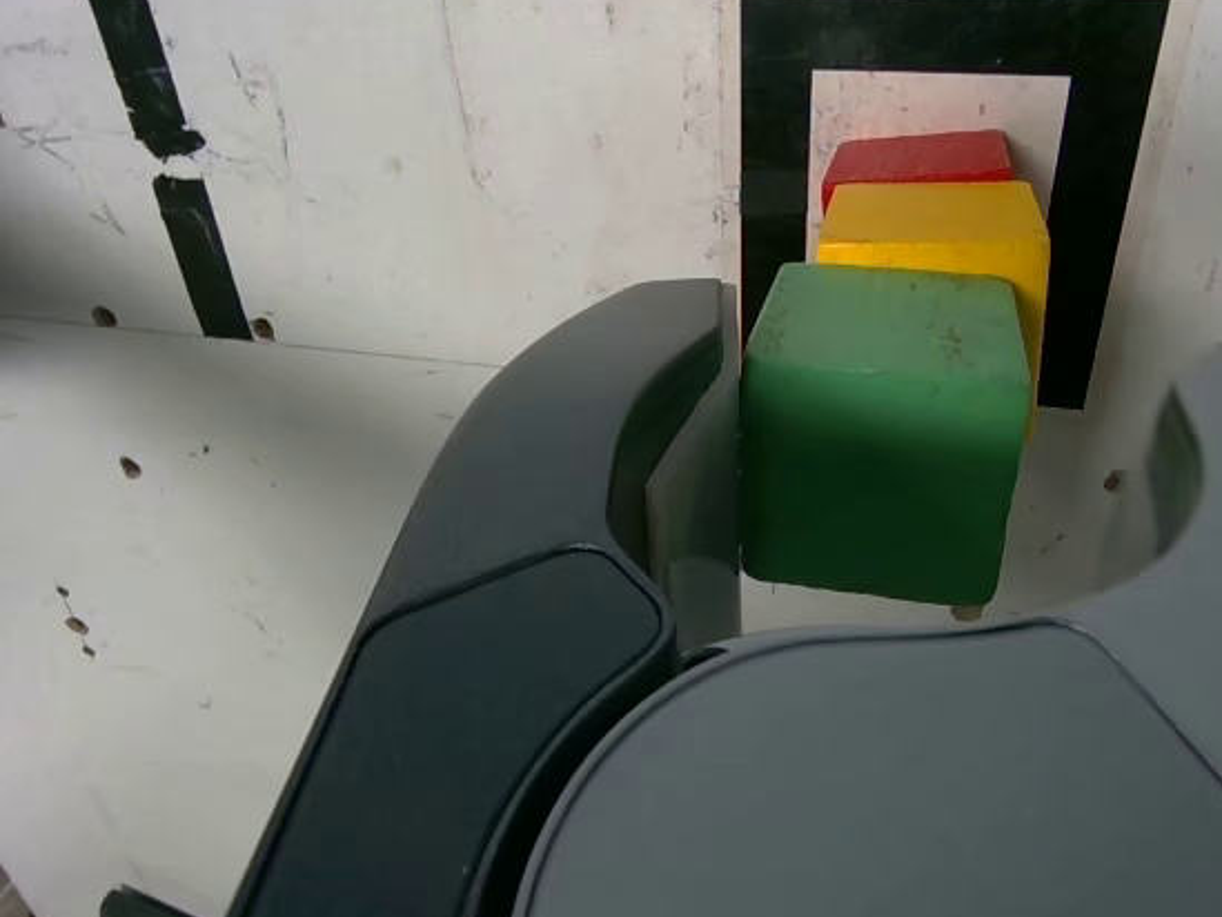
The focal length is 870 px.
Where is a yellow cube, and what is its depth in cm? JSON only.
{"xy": [944, 219], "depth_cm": 15.7}
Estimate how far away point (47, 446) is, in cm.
34.3
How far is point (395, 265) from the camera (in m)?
0.267
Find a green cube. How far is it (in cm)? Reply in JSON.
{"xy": [882, 435], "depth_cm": 11.6}
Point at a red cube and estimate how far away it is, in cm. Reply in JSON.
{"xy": [918, 154], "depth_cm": 19.6}
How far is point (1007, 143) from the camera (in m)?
0.201
